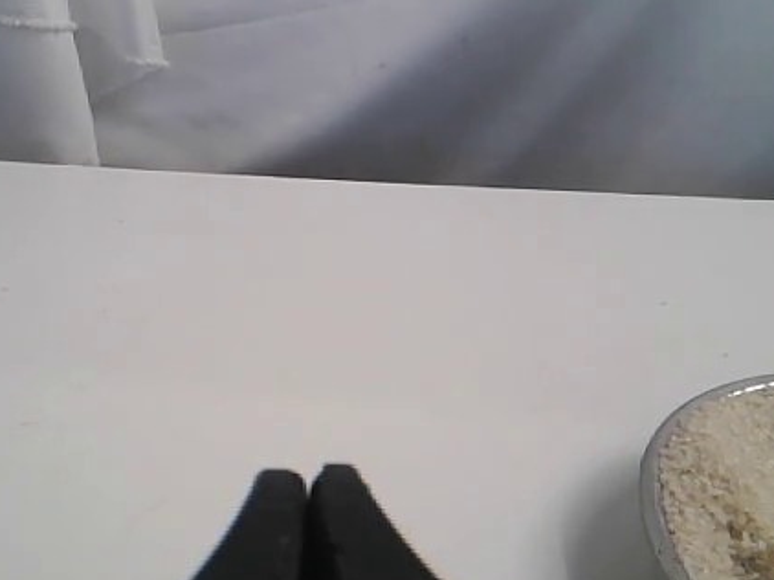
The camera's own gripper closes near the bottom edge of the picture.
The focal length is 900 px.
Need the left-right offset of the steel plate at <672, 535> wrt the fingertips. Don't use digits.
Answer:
right by five inches
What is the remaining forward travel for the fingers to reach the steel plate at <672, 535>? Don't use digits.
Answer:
six inches
